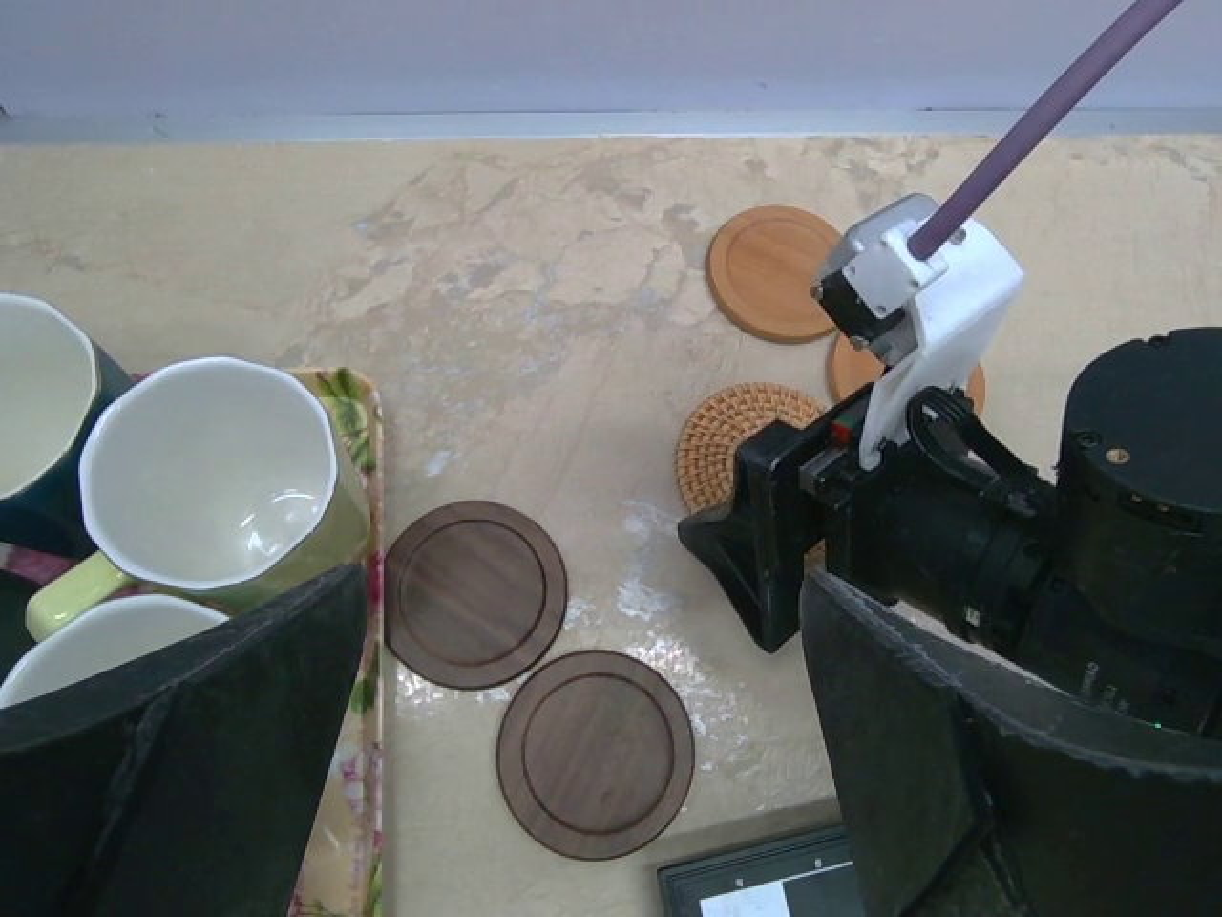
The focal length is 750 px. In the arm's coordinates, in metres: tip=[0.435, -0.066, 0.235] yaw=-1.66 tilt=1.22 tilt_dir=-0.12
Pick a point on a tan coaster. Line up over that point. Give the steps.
Tan coaster: at (766, 256)
Where the gripper would land: (566, 683)
Gap right in the image ~ 0.111 m
Gap up in the image ~ 0.239 m
Image right, in the arm's axes = (cos(yaw), sin(yaw)) = (cos(-1.66), sin(-1.66)) = (-0.089, -0.996)
Image up, in the arm's axes = (-sin(yaw), cos(yaw)) = (0.996, -0.089)
Move = gap right * image right + gap up * image up = 0.111 * (-0.089, -0.996) + 0.239 * (0.996, -0.089) = (0.228, -0.132) m
Goal = tip + move = (0.435, -0.066) + (0.228, -0.132) = (0.663, -0.198) m
Length of the move = sqrt(0.228**2 + (-0.132)**2) = 0.263 m
Already lined up (within 0.02 m)? 0.263 >= 0.02, so no
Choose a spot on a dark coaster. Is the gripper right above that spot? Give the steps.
Dark coaster: at (478, 583)
Where the gripper would land: (566, 683)
Gap right in the image ~ -0.043 m
Gap up in the image ~ 0.045 m
Image right, in the arm's axes = (cos(yaw), sin(yaw)) = (cos(-1.66), sin(-1.66)) = (-0.089, -0.996)
Image up, in the arm's axes = (-sin(yaw), cos(yaw)) = (0.996, -0.089)
Move = gap right * image right + gap up * image up = -0.043 * (-0.089, -0.996) + 0.045 * (0.996, -0.089) = (0.049, 0.039) m
Goal = tip + move = (0.435, -0.066) + (0.049, 0.039) = (0.484, -0.027) m
Length of the move = sqrt(0.049**2 + 0.039**2) = 0.063 m
Lined up (within 0.02 m)? 0.063 >= 0.02, so no
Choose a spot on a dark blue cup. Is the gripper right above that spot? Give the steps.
Dark blue cup: at (62, 381)
Where the gripper would land: (566, 683)
Gap right in the image ~ -0.188 m
Gap up in the image ~ 0.097 m
Image right, in the arm's axes = (cos(yaw), sin(yaw)) = (cos(-1.66), sin(-1.66)) = (-0.089, -0.996)
Image up, in the arm's axes = (-sin(yaw), cos(yaw)) = (0.996, -0.089)
Move = gap right * image right + gap up * image up = -0.188 * (-0.089, -0.996) + 0.097 * (0.996, -0.089) = (0.113, 0.179) m
Goal = tip + move = (0.435, -0.066) + (0.113, 0.179) = (0.548, 0.113) m
Length of the move = sqrt(0.113**2 + 0.179**2) = 0.212 m
Lined up (within 0.02 m)? 0.212 >= 0.02, so no
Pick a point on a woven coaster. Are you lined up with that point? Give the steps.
Woven coaster: at (745, 409)
Where the gripper would land: (566, 683)
Gap right in the image ~ 0.093 m
Gap up in the image ~ 0.142 m
Image right, in the arm's axes = (cos(yaw), sin(yaw)) = (cos(-1.66), sin(-1.66)) = (-0.089, -0.996)
Image up, in the arm's axes = (-sin(yaw), cos(yaw)) = (0.996, -0.089)
Move = gap right * image right + gap up * image up = 0.093 * (-0.089, -0.996) + 0.142 * (0.996, -0.089) = (0.133, -0.105) m
Goal = tip + move = (0.435, -0.066) + (0.133, -0.105) = (0.568, -0.171) m
Length of the move = sqrt(0.133**2 + (-0.105)**2) = 0.169 m
Lined up (within 0.02 m)? 0.169 >= 0.02, so no
